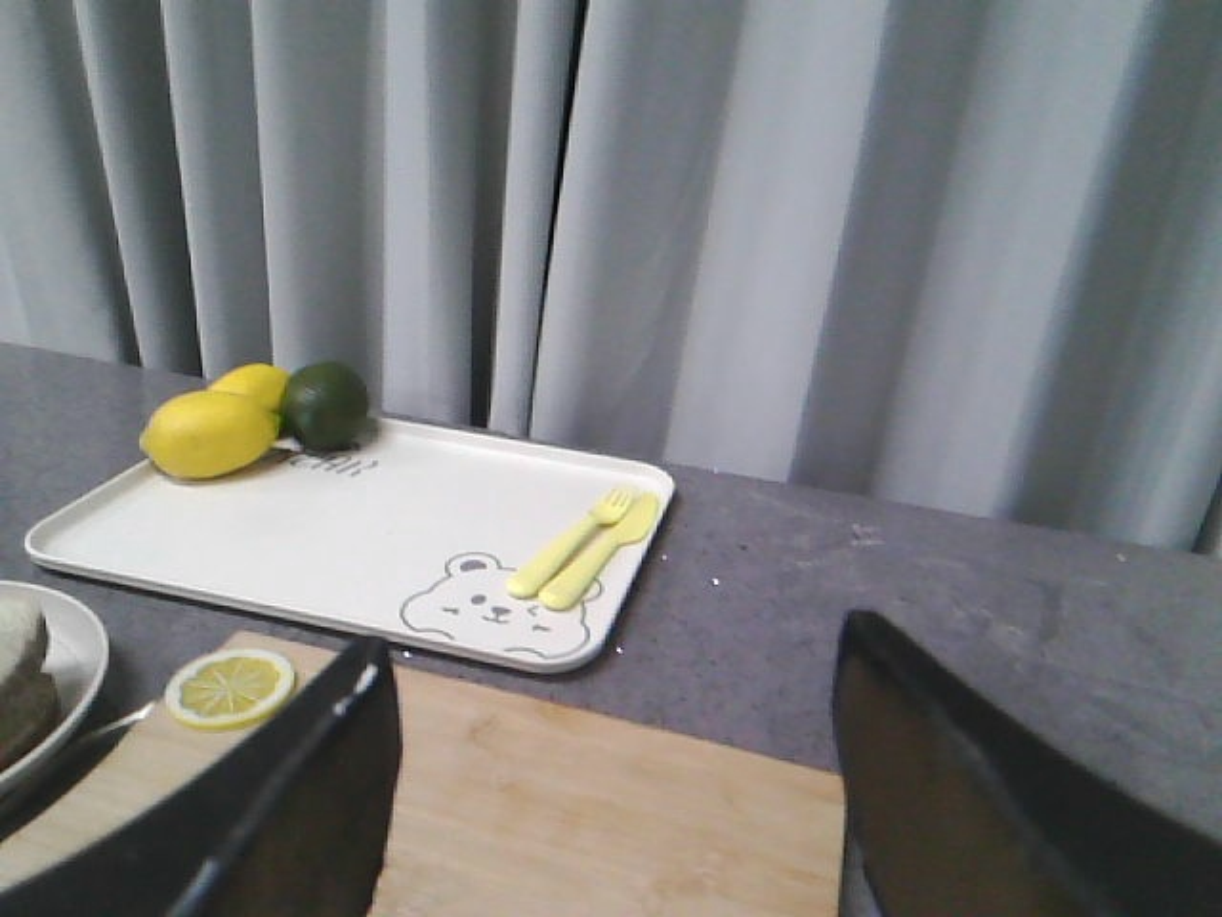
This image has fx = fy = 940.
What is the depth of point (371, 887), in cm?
9.9
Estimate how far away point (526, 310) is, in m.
0.765
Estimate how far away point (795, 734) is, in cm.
49.1
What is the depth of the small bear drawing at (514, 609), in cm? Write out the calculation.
True size ~ 10.3 cm
Edges: (430, 588), (587, 627)
Size in pixels = sqrt((587 - 430)**2 + (627 - 588)**2) = 162 px
Depth = focal length * true size / size in pixels = 940 * 10.3 / 162 = 59.8 cm
